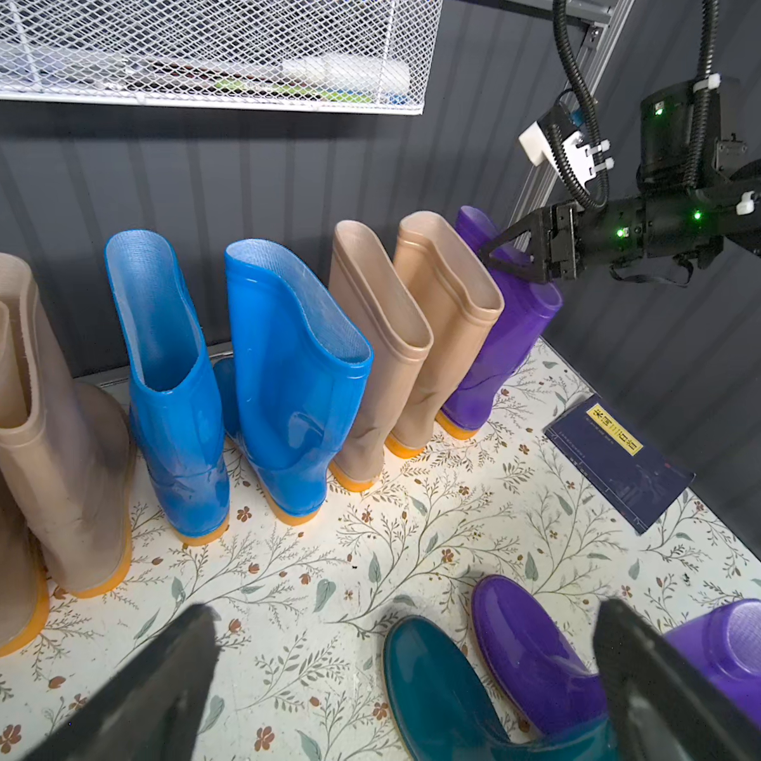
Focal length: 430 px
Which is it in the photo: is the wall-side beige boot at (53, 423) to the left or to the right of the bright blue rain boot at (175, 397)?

left

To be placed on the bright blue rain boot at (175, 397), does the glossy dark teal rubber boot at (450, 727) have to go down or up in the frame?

up

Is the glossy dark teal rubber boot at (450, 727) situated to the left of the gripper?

no

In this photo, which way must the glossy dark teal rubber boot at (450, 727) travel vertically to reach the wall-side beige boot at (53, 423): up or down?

up

